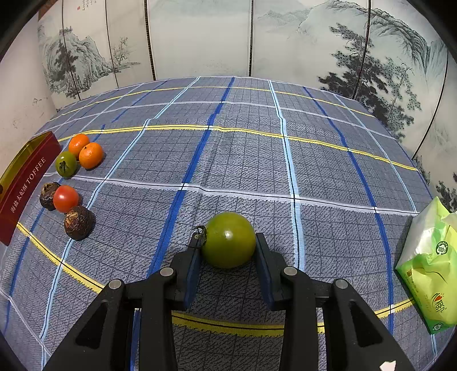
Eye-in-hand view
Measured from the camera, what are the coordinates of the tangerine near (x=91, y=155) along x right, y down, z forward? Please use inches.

(-6.9, -2.0, 6.8)

